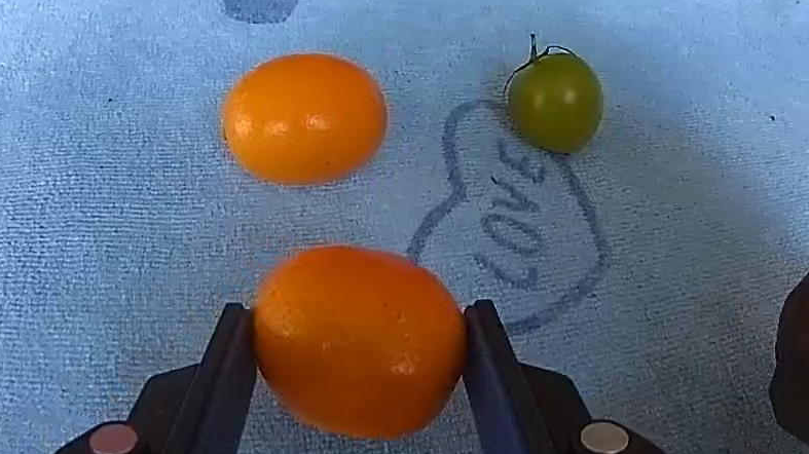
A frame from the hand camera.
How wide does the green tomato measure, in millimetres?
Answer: 31 mm.
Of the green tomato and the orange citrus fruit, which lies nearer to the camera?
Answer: The orange citrus fruit.
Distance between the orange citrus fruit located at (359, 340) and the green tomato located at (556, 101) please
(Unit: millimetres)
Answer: 104 mm.
